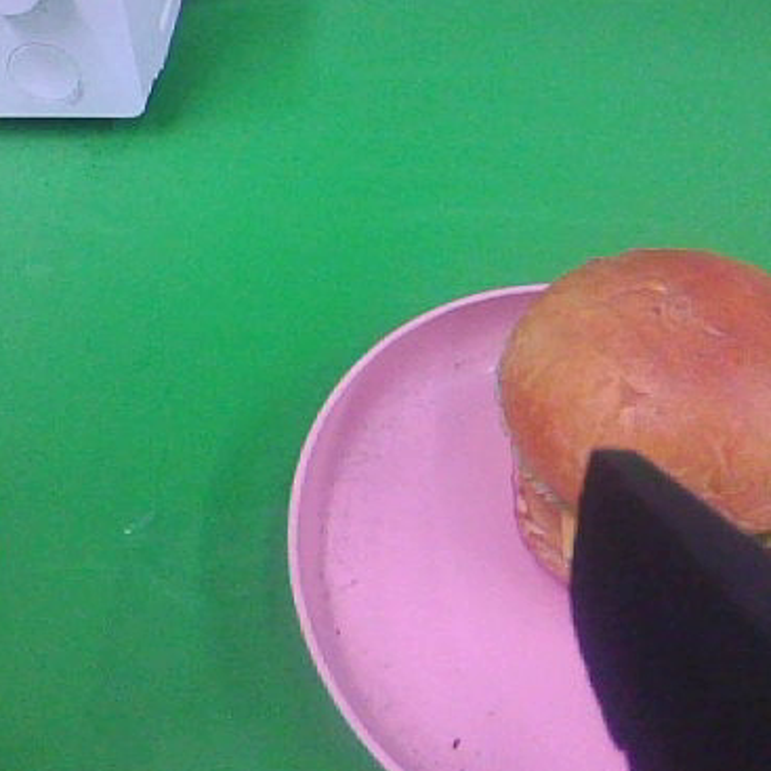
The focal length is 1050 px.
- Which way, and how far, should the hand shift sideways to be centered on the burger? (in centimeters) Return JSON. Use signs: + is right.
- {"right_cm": 11.2}
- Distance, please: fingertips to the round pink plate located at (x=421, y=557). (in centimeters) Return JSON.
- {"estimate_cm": 26.6}
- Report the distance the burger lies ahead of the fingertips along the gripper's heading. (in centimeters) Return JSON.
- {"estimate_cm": 15.8}
